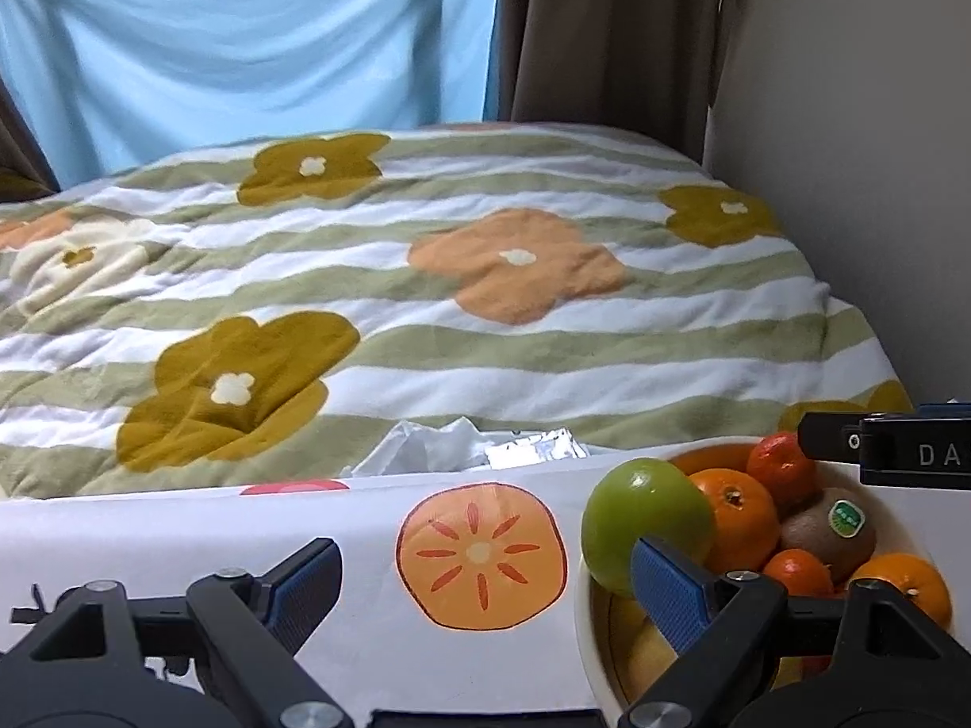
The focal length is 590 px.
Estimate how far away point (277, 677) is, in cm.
7.0
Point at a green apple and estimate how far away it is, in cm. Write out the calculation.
Pixel: (644, 495)
Endpoints: (582, 551), (702, 493)
Span in the image = sqrt((702 - 582)^2 + (551 - 493)^2) = 133 px
Real span: about 5.3 cm
Depth = focal length * real span / span in the image = 590 * 5.3 / 133 = 23.5 cm
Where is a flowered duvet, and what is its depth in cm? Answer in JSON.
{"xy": [220, 316], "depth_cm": 70.1}
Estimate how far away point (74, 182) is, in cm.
121.0
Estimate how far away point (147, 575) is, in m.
0.261
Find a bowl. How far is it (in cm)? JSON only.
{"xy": [626, 653], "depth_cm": 21.7}
